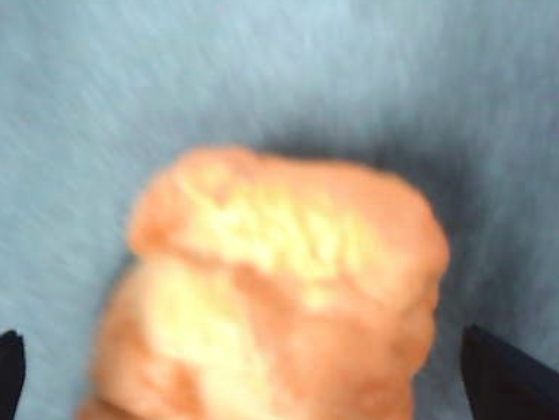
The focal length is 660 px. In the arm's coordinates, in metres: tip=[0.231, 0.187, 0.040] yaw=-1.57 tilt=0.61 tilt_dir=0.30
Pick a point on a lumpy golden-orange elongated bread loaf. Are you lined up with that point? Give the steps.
Lumpy golden-orange elongated bread loaf: at (268, 355)
Going straight down, the gripper lands at: (247, 350)
Gap right in the image ~ 0.007 m
Gap up in the image ~ -0.001 m
Image right, in the arm's axes = (cos(yaw), sin(yaw)) = (cos(-1.57), sin(-1.57)) = (0.001, -1.000)
Image up, in the arm's axes = (-sin(yaw), cos(yaw)) = (1.000, 0.001)
Move = gap right * image right + gap up * image up = 0.007 * (0.001, -1.000) + (-0.001) * (1.000, 0.001) = (-0.001, -0.007) m
Target = tip + move = (0.231, 0.187) + (-0.001, -0.007) = (0.230, 0.180) m
Distance to move = sqrt((-0.001)**2 + (-0.007)**2) = 0.007 m
Lined up (within 0.02 m)? 0.007 < 0.02, so yes
